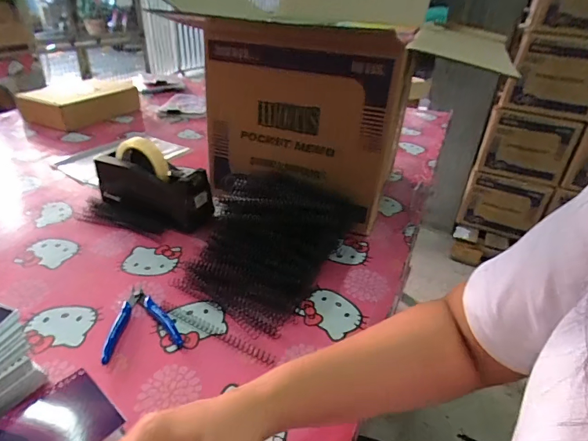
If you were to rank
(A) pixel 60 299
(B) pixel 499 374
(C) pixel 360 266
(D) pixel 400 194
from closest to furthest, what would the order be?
(B) pixel 499 374
(A) pixel 60 299
(C) pixel 360 266
(D) pixel 400 194

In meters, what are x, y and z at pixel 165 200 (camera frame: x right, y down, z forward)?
(-0.216, -0.034, 0.643)

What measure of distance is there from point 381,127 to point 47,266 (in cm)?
52.8

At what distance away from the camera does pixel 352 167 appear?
62.9cm

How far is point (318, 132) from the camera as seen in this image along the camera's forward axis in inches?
23.69

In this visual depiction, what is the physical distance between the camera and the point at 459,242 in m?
2.046

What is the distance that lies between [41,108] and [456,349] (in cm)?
111.9

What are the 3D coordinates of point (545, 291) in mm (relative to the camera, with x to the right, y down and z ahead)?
(165, 47, 270)

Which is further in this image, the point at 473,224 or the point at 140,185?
the point at 473,224

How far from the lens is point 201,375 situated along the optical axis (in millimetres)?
416

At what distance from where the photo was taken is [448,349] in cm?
33.8

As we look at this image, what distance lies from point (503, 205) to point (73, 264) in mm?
1948

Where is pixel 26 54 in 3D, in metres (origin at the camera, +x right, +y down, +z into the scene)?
(-1.365, -0.848, 1.907)

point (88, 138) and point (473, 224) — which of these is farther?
point (473, 224)

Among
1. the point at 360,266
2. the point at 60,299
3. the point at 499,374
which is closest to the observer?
the point at 499,374

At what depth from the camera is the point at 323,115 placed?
590mm

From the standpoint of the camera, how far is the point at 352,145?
596mm

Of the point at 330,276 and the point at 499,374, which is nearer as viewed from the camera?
the point at 499,374

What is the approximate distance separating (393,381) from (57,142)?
99.7 cm

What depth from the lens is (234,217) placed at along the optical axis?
0.557 m

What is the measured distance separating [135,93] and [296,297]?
1.053 m

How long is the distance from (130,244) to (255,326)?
262mm

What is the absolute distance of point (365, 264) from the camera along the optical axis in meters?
0.602
